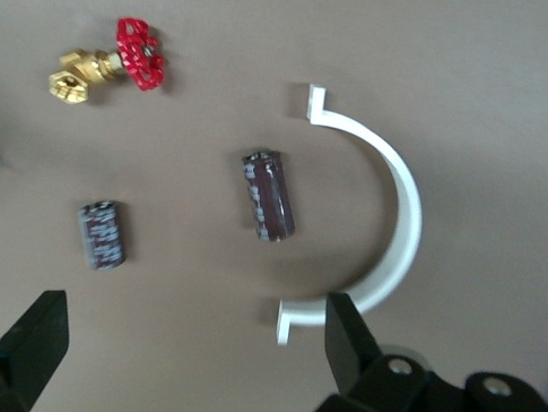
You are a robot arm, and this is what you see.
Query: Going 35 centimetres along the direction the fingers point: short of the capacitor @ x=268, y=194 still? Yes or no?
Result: No
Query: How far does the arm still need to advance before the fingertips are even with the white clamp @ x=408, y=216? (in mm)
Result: Looks like 157 millimetres.
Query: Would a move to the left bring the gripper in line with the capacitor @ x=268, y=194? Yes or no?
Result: No
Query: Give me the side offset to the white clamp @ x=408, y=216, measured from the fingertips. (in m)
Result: Estimate: 0.145 metres right.
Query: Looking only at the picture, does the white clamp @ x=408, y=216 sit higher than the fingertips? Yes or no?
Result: Yes.
